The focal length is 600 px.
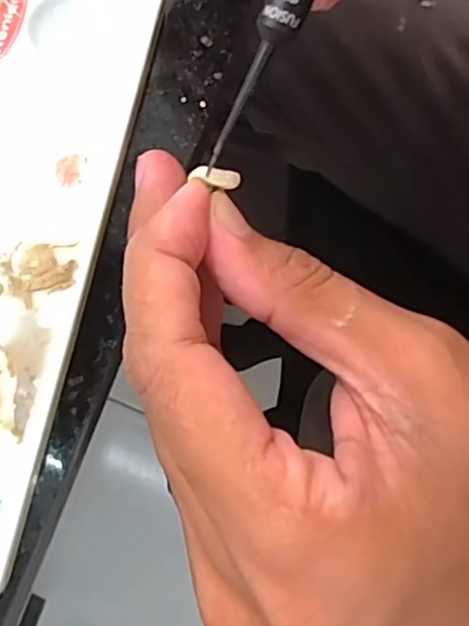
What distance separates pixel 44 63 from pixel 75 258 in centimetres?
5.4

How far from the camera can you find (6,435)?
0.425ft

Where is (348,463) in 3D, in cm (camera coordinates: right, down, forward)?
(1.8, 2.5, 11.8)

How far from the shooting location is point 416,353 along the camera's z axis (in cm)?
13.5

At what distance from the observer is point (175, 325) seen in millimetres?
115

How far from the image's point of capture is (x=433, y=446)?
5.08 inches

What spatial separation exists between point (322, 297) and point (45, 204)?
67mm

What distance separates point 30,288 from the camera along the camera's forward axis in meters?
0.135

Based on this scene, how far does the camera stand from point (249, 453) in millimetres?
110

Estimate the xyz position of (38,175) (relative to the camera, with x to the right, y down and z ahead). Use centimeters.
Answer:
(-4.9, -3.5, 13.9)

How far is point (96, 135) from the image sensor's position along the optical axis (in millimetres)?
143

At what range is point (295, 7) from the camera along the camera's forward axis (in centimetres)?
11.6

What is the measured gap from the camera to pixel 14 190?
5.40 inches

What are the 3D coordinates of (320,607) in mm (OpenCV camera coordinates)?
(11, 43, 105)
